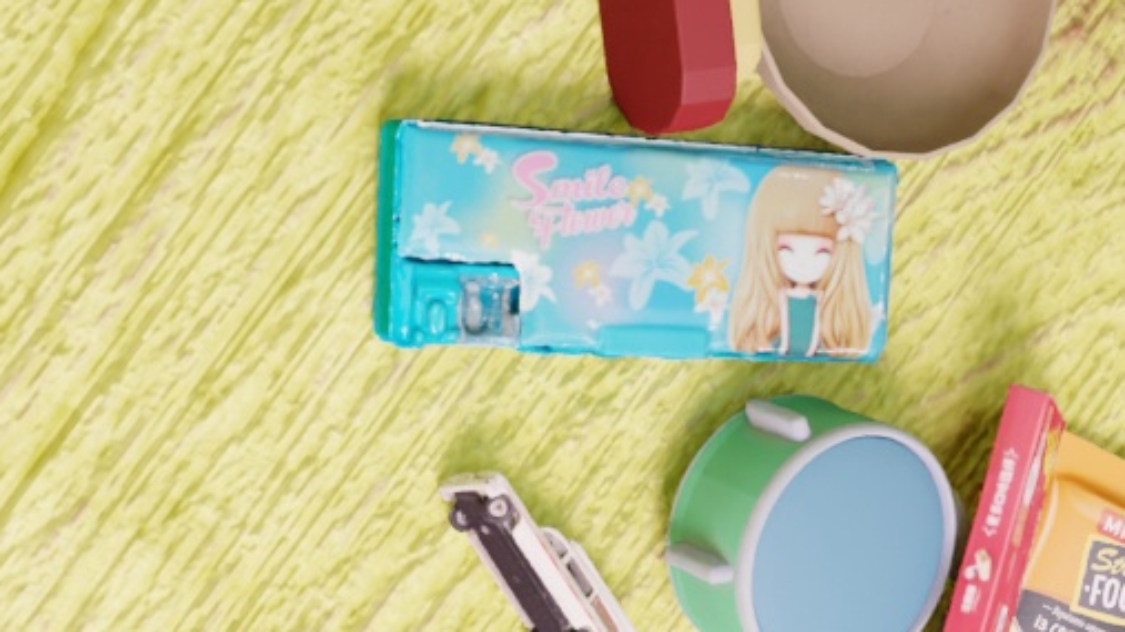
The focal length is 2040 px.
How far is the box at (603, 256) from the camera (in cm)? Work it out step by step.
Opposite edges: (378, 230), (891, 259)
Actual span ≈ 21.8 cm
Span in pixels = √((891 − 378)² + (259 − 230)²) = 514 px
Distance from the camera = focal length × actual span / span in pixels = 2040 × 21.8 / 514 = 86.5 cm
